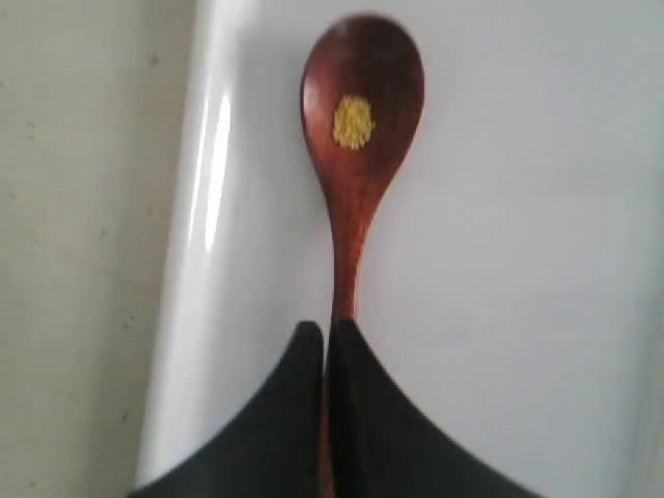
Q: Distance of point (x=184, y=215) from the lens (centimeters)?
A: Approx. 18.4 cm.
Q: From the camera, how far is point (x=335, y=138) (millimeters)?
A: Approx. 180 mm.
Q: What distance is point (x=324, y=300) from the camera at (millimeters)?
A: Approx. 189 mm.
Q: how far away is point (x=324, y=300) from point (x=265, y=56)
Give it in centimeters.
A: Approx. 9.1 cm.
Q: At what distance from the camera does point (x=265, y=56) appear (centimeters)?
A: Approx. 18.5 cm.
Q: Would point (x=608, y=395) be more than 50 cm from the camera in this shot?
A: No.
